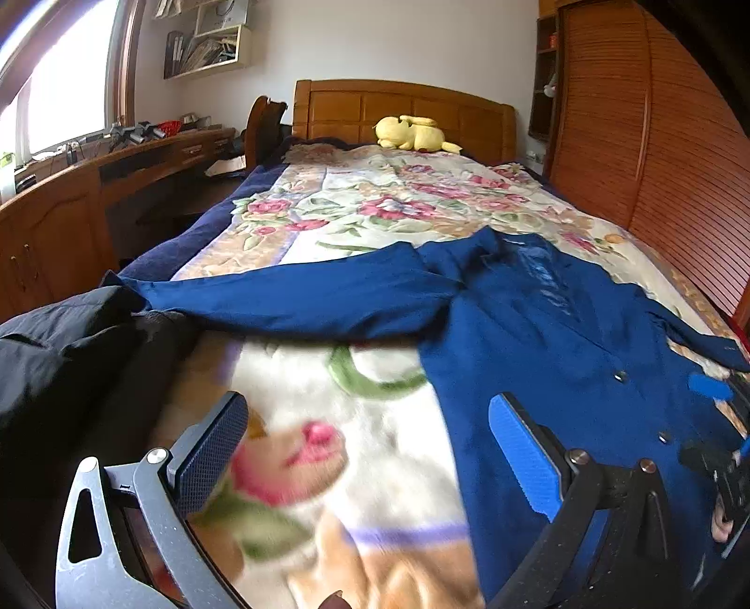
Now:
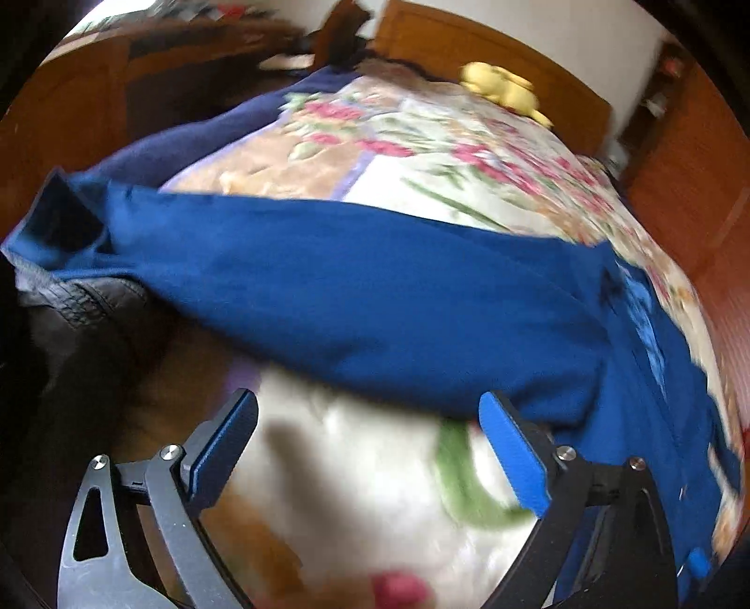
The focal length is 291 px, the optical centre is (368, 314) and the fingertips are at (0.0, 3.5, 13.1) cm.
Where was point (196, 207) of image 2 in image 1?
[195, 286]
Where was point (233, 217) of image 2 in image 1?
[217, 286]
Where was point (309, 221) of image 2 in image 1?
[258, 279]
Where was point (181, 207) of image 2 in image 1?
[186, 287]
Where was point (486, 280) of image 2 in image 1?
[358, 277]
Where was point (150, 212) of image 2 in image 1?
[169, 292]
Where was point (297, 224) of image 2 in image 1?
[252, 281]
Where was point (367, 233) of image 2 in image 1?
[290, 275]
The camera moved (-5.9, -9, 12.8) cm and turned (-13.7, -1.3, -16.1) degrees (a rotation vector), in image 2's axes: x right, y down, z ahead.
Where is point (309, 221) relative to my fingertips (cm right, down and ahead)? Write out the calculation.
Match in image 1: (258, 279)
Lens distortion: too large to triangulate
Estimated depth ≈ 15.0 cm
Right of the camera ≈ -3.2 cm
Down from the camera ≈ -5.1 cm
Offset = (right, down, depth) − fingertips = (-3.2, -5.1, 15.0) − (0.0, 3.5, 13.1) = (-3.2, -8.6, 1.9) cm
If I closed now, would that point be between the fingertips? no
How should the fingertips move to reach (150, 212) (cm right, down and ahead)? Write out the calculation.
Match in image 1: (169, 292)
Lens distortion: large, but it mostly cancels out here
Corrected for the turn = (169, 292) rotated by (13.7, 1.3, 16.1) degrees = (189, 163)
Disparity in y = 163 − 212 = -49 px
Pixels from centre = 163 − 314 = -151 px
Depth = (focal length × move down − pixels from centre × move ahead) ÷ disparity = (291 × (-9) − (-151) × 12.8) ÷ (-49) = (-2619 − (-1932.8)) ÷ (-49) = -686.2 ÷ (-49) = 14.0 cm
Right of the camera ≈ -14.1 cm
Down from the camera ≈ -6.7 cm
Offset = (right, down, depth) − fingertips = (-14.1, -6.7, 14.0) − (0.0, 3.5, 13.1) = (-14.1, -10.2, 0.9) cm
If I closed now, would that point be between the fingertips? no
